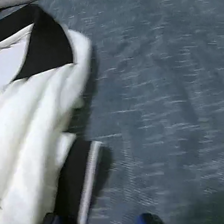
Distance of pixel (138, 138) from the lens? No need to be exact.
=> Looks like 14 cm.
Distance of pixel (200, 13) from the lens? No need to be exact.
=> Looks like 22 cm.
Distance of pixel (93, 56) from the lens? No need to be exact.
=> Looks like 20 cm.
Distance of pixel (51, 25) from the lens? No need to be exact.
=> Looks like 22 cm.
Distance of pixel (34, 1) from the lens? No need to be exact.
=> Looks like 36 cm.
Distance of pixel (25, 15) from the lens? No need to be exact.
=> Looks like 25 cm.
